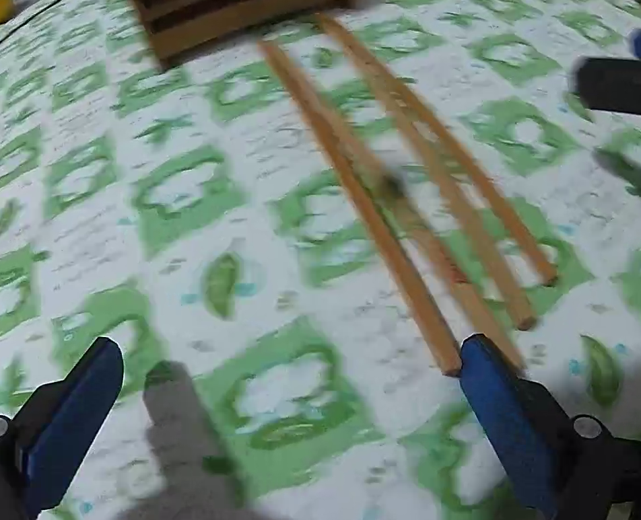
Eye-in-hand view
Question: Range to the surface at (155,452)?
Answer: Maybe 10.7 centimeters.

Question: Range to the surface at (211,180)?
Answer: Maybe 16.2 centimeters.

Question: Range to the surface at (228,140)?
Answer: Maybe 17.4 centimeters.

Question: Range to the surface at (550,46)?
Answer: Maybe 19.6 centimeters.

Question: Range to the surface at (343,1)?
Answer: Maybe 23.9 centimeters.

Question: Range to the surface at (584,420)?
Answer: Maybe 7.2 centimeters.

